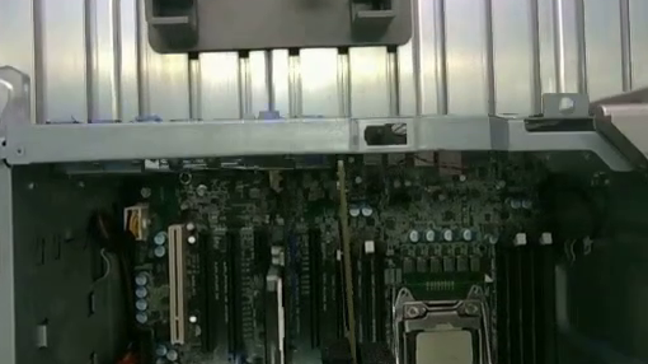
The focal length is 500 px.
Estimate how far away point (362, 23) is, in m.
0.379
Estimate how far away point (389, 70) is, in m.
0.407
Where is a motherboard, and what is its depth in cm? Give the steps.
Position in the image: (242, 241)
Edges: (136, 293), (495, 272)
Size in pixels = √((495 - 136)² + (293 - 272)²) = 360 px
Physical size ≈ 27.2 cm
Depth = focal length · physical size / size in pixels = 500 · 27.2 / 360 = 37.8 cm
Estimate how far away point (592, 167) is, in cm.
28.8
